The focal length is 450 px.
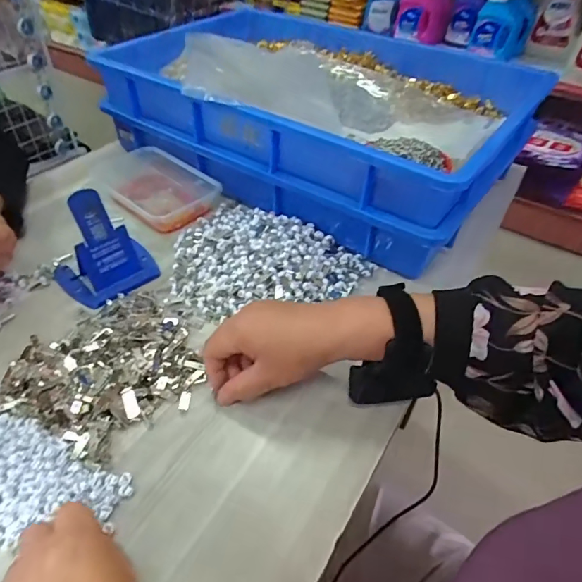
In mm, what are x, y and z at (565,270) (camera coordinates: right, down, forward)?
(963, -73, 1642)

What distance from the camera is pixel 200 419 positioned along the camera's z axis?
394 millimetres

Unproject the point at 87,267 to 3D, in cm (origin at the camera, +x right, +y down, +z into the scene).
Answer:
(-21.9, -2.5, 48.1)

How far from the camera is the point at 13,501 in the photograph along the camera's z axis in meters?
0.322

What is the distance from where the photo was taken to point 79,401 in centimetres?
37.3

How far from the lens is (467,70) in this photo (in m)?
0.654

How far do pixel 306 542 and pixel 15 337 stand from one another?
335mm

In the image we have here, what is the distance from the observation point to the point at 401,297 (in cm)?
37.1

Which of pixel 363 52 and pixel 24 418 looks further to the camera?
pixel 363 52

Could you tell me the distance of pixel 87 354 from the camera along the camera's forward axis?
0.412 m

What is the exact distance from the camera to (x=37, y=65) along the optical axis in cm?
156.4

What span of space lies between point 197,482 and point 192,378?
96 mm

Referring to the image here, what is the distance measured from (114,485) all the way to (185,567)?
8.2cm

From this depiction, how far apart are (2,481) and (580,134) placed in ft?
6.050

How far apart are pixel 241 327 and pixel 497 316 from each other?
0.196 m

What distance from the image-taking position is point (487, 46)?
1.393 m

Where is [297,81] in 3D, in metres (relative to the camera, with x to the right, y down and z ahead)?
(0.008, -0.291, 0.636)

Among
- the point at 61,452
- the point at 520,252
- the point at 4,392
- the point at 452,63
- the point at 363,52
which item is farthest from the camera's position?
the point at 520,252

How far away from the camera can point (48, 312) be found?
0.466 meters

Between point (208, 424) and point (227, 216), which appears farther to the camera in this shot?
point (227, 216)

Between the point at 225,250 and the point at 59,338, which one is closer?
the point at 59,338

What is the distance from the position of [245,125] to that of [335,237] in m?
0.173

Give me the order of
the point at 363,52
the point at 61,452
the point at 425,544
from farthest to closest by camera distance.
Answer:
the point at 363,52 > the point at 425,544 > the point at 61,452
